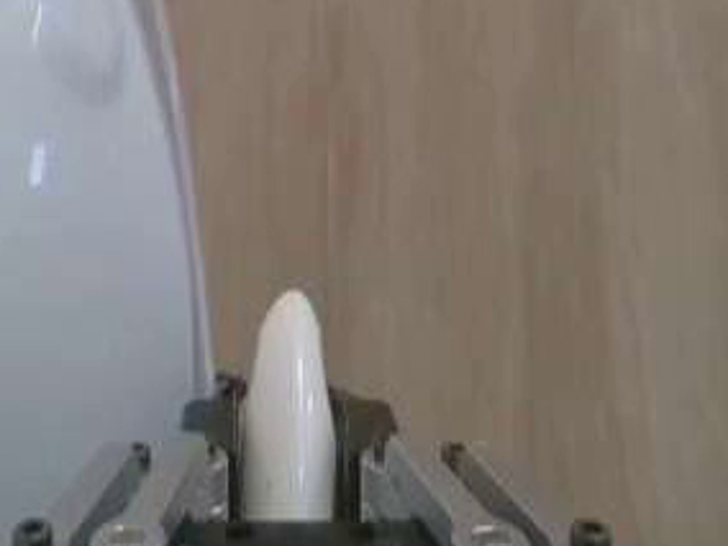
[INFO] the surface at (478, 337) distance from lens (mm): 464
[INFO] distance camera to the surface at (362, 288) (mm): 498
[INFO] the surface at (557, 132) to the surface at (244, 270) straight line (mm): 205
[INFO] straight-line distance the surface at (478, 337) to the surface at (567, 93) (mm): 109
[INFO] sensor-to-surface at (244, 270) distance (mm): 538
